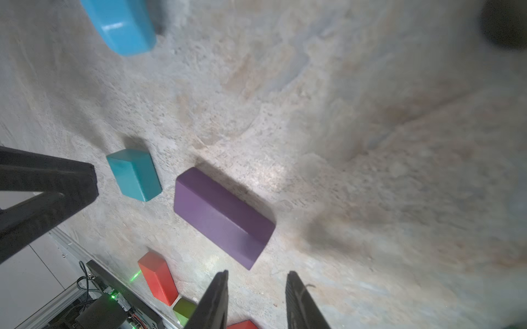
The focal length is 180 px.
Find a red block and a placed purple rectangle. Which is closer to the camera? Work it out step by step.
Red block: at (152, 264), depth ≈ 20.2 cm
Placed purple rectangle: at (233, 225), depth ≈ 9.6 cm
Comparison: 9.6 < 20.2
Closer to the camera: placed purple rectangle
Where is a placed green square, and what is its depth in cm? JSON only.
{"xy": [184, 309], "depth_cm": 21.7}
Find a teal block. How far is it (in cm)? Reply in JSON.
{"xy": [130, 162], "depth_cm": 12.1}
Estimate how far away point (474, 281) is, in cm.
7.2
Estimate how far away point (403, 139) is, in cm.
6.2
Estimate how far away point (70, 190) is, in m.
0.11
